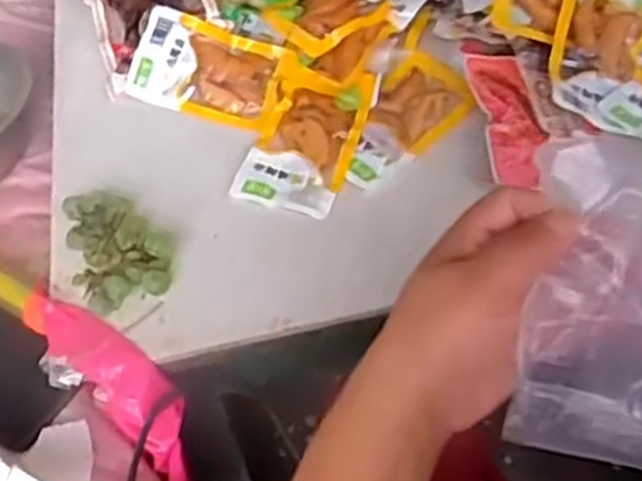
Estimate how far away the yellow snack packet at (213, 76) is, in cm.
72.3
